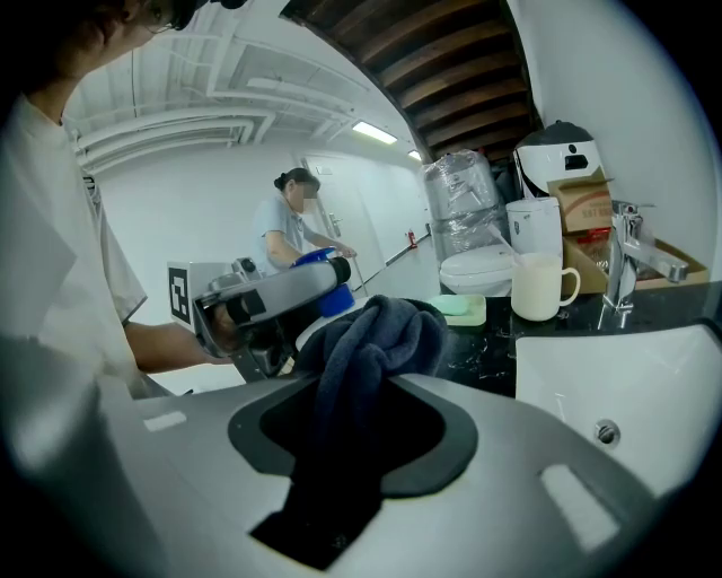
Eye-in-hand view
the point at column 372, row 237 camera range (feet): 9
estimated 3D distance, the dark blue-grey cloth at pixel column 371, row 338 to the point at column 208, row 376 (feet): 7
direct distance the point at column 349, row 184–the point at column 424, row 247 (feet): 8
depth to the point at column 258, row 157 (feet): 5
